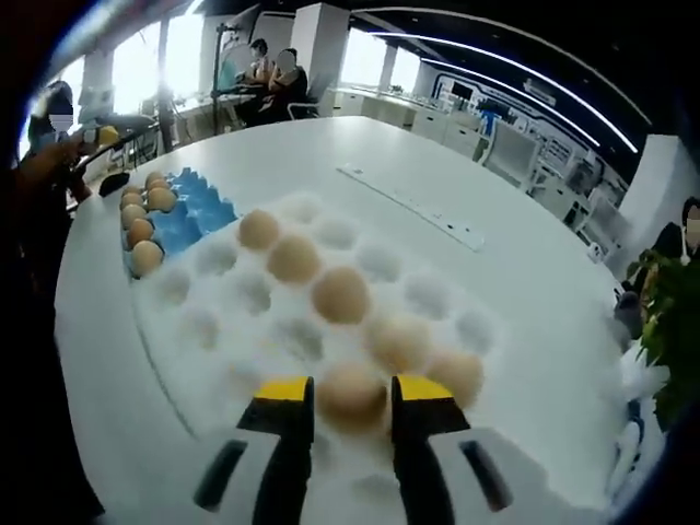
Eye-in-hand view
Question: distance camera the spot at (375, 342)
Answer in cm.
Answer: 14.6 cm.

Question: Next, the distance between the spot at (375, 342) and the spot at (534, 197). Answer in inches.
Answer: 86.0 in.

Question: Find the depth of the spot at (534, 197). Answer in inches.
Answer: 58.8 in.

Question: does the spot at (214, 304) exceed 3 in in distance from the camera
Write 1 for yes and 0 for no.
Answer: 1

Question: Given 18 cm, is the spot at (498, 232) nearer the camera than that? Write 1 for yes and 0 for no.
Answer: 0

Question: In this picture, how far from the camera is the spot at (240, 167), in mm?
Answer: 376 mm.

